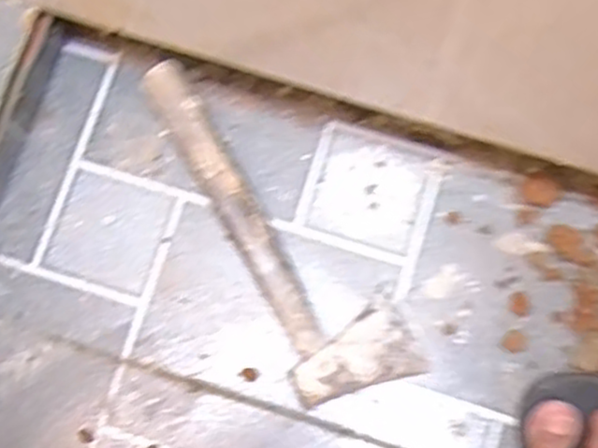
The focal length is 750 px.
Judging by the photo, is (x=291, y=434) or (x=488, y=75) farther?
(x=291, y=434)

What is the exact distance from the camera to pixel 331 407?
1.989ft

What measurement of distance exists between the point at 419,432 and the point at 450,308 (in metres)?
0.103

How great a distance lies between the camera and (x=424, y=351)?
0.605 meters

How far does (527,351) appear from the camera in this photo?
1.989 ft

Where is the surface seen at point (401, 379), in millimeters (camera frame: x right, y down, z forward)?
(82, 125, 603)

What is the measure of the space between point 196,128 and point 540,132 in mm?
270

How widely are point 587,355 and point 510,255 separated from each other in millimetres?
99

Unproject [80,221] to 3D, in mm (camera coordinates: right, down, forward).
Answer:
(-185, -2, 634)

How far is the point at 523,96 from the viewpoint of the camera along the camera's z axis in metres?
0.486

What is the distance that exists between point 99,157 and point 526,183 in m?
0.363

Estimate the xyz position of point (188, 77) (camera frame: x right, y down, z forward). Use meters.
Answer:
(-0.094, -0.125, 0.647)

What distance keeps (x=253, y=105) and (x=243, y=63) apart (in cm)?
4.0

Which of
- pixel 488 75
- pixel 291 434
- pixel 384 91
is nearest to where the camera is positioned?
pixel 488 75

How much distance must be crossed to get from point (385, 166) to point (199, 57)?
181mm

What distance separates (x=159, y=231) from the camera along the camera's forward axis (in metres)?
0.630

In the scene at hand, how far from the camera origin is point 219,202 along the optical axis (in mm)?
613

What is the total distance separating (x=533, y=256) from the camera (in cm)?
62.5

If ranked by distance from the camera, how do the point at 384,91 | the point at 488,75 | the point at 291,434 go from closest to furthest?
the point at 488,75 → the point at 291,434 → the point at 384,91

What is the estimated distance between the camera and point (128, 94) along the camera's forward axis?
2.153ft

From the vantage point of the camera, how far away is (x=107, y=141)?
65.3cm

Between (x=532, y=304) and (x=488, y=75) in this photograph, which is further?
(x=532, y=304)

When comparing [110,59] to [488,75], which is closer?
[488,75]
